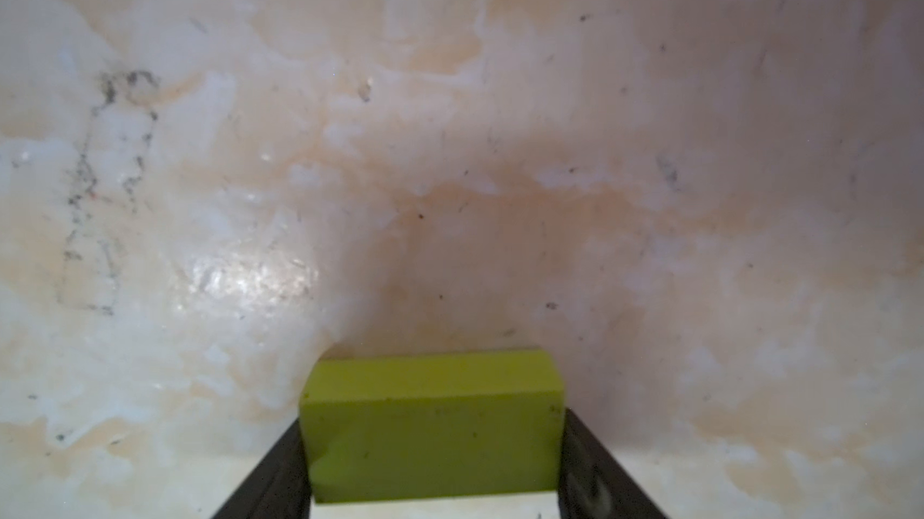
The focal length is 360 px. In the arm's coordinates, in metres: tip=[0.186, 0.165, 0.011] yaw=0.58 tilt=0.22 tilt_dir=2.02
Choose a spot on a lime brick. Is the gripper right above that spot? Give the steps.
Lime brick: at (420, 425)
Spot straight below the gripper: (430, 440)
Gap right in the picture ~ -0.003 m
Gap up in the picture ~ 0.012 m
Picture right, in the arm's axes = (cos(yaw), sin(yaw)) = (cos(0.58), sin(0.58)) = (0.836, 0.548)
Picture up, in the arm's axes = (-sin(yaw), cos(yaw)) = (-0.548, 0.836)
Move = gap right * picture right + gap up * picture up = -0.003 * (0.836, 0.548) + 0.012 * (-0.548, 0.836) = (-0.009, 0.008) m
Goal = tip + move = (0.186, 0.165) + (-0.009, 0.008) = (0.177, 0.173) m
Length of the move = sqrt((-0.009)**2 + 0.008**2) = 0.012 m
Lined up (within 0.02 m)? 0.012 < 0.02, so yes
